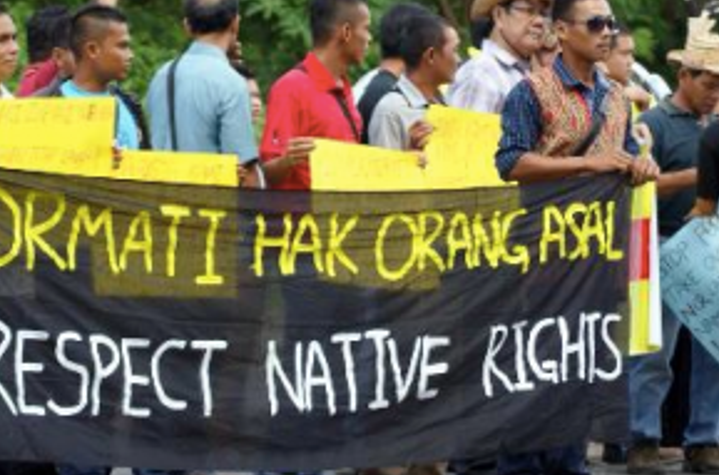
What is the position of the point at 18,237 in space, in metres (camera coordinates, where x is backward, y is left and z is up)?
(-10.58, 1.28, 0.00)

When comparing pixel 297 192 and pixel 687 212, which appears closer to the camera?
pixel 297 192

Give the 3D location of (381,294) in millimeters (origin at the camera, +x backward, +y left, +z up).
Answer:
(-11494, -92, -234)

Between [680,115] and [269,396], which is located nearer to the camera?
[269,396]

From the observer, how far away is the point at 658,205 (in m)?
14.3

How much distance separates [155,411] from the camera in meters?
10.9

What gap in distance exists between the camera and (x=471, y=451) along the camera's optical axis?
37.5ft

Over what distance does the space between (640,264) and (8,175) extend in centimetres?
334

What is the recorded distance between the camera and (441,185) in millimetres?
11707

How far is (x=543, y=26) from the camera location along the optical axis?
13023 mm

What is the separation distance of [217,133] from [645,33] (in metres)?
16.9

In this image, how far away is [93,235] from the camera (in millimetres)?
10789

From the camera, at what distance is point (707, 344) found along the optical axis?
13.8 meters

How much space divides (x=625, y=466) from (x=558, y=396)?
289 cm

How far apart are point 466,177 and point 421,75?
0.81 meters

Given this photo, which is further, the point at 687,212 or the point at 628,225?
the point at 687,212

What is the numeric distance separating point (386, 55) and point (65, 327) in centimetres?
257

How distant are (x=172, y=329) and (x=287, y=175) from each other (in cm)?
113

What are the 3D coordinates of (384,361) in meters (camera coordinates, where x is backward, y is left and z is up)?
(-11.44, -0.10, -0.51)

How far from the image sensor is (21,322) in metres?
10.6

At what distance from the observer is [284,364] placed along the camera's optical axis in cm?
1120
